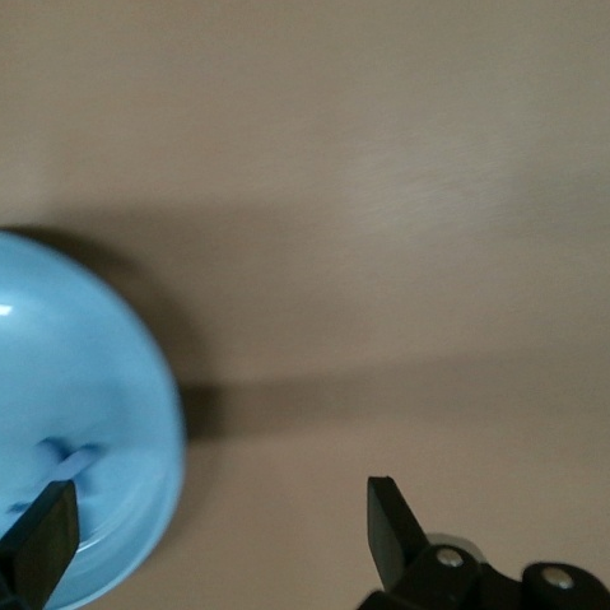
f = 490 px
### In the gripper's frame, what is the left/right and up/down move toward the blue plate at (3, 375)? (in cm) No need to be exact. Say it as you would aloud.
left: twelve centimetres, then up: two centimetres

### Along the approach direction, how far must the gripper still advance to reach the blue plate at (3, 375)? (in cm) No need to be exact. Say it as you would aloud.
nine centimetres

